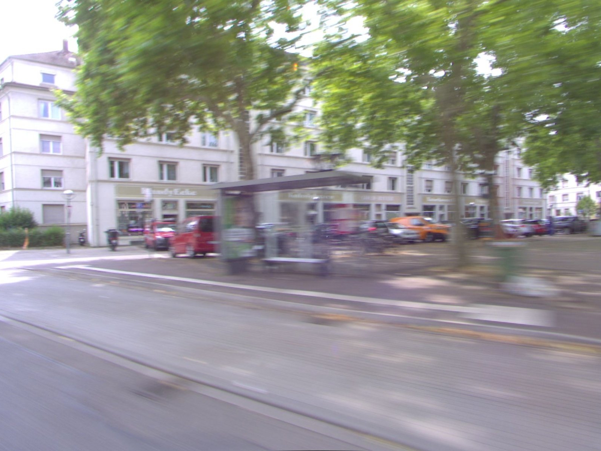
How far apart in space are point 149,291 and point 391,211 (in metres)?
37.8

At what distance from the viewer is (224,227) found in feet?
34.0

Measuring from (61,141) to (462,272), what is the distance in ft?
124

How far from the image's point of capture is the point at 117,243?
24.7 metres

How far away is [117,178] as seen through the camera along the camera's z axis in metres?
29.2

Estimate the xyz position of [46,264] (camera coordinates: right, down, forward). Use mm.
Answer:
(-10127, 1485, 15159)

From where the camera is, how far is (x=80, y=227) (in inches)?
1400

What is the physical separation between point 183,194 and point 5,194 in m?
18.1

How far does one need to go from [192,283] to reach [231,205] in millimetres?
2428

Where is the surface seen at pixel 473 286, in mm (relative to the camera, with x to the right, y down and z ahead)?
(3680, 1258, 7677)

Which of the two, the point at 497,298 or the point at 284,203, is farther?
the point at 284,203

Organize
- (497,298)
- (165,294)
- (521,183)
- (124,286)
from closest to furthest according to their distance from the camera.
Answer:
(497,298), (165,294), (124,286), (521,183)

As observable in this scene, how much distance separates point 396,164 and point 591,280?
37658 mm

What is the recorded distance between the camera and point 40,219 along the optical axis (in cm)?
3402

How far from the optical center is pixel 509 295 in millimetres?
6607

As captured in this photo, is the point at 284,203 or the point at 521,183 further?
the point at 521,183

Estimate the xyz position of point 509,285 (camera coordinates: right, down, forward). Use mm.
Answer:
(4104, 1139, 7052)

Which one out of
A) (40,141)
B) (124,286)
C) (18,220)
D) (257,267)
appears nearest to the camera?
(124,286)

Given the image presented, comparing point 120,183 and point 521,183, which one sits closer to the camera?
point 120,183

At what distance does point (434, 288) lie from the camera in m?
7.73

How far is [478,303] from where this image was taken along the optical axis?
6.28 meters

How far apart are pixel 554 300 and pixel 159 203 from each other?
1144 inches

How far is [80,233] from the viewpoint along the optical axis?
117ft
